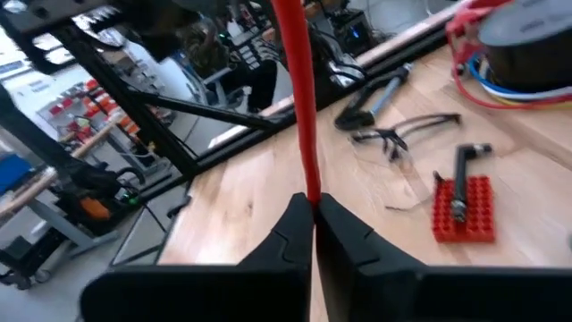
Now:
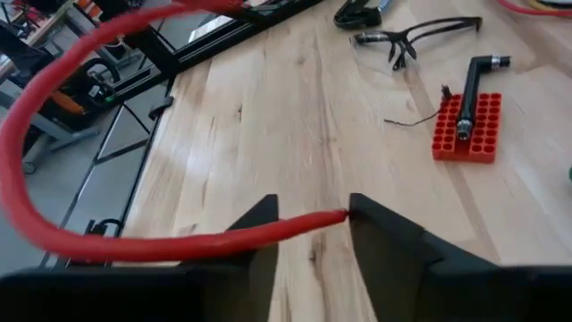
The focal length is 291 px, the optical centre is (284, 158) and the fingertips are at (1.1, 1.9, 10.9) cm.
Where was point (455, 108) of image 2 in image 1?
[448, 192]
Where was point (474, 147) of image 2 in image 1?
[471, 227]
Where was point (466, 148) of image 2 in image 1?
[465, 229]
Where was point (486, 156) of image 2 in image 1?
[485, 235]
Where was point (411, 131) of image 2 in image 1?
[411, 216]
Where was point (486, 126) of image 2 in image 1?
[480, 206]
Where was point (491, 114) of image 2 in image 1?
[482, 196]
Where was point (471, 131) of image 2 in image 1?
[466, 212]
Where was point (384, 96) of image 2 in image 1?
[383, 185]
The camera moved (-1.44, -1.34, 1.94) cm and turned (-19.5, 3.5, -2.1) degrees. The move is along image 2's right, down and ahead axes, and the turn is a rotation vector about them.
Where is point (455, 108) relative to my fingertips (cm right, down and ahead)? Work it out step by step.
Same point in image 1: (448, 192)
Lens distortion: small
Without the rotation = (448, 192) rotated by (19.5, -3.5, 2.1) degrees = (428, 98)
Parallax in x = 428 - 455 = -27 px
Pixels from centre = 428 - 284 = 144 px
Depth = (focal length · move right - pixels from centre · move ahead) / parallax = (291 · (-1.44) - 144 · 1.94) / (-27) = (-419.04 - 279.36) / (-27) = -698.4 / (-27) = 25.9 cm
Right of the camera ≈ 15.4 cm
Down from the camera ≈ -4.5 cm
Offset = (right, down, depth) - fingertips = (15.4, -4.5, 25.9) - (1.1, 1.9, 10.9) = (14.3, -6.4, 15.0) cm
Between the fingers? no
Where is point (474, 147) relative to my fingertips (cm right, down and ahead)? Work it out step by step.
Same point in image 1: (471, 227)
Lens distortion: small
Without the rotation = (471, 227) rotated by (19.5, -3.5, 2.1) degrees = (442, 132)
Parallax in x = 442 - 474 = -32 px
Pixels from centre = 442 - 284 = 158 px
Depth = (focal length · move right - pixels from centre · move ahead) / parallax = (291 · (-1.44) - 158 · 1.94) / (-32) = (-419.04 - 306.52) / (-32) = -725.56 / (-32) = 22.7 cm
Right of the camera ≈ 15.0 cm
Down from the camera ≈ -0.9 cm
Offset = (right, down, depth) - fingertips = (15.0, -0.9, 22.7) - (1.1, 1.9, 10.9) = (13.9, -2.8, 11.8) cm
Between the fingers? no
